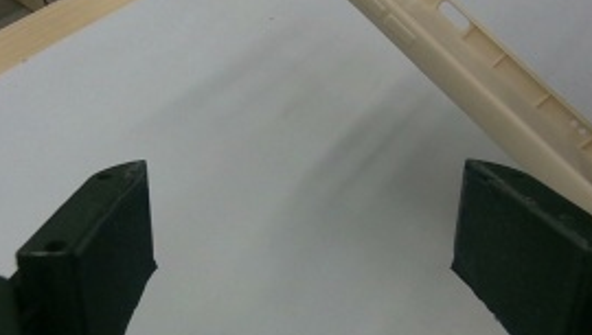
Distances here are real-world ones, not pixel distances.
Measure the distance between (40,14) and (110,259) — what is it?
43.7 centimetres

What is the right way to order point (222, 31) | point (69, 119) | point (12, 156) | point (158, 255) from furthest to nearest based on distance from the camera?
point (222, 31) > point (69, 119) > point (12, 156) > point (158, 255)

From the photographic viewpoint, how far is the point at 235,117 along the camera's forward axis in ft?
0.998

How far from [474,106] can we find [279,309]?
123 mm

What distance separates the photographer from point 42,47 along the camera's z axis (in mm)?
394

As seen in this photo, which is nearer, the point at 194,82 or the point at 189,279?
the point at 189,279

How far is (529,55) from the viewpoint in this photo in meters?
0.338

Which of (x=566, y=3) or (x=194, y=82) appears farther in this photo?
(x=566, y=3)

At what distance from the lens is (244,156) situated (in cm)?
28.2

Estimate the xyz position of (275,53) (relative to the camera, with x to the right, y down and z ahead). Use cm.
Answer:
(-1.6, -8.3, 34.7)

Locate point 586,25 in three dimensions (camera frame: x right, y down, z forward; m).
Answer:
(0.214, -0.105, 0.360)

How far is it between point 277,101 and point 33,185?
0.515ft

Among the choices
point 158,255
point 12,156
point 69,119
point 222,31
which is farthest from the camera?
point 222,31

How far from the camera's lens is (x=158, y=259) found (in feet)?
0.781

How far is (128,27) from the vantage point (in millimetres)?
372

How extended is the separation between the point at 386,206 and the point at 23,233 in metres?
0.197

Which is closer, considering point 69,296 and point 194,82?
point 69,296

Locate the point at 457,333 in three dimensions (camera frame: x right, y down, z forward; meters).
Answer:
(0.070, 0.073, 0.215)

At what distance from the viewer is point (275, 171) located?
10.80 inches

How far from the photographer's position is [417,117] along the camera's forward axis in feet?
0.994

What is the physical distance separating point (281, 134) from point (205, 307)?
11.8cm

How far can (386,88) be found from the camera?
0.320 m
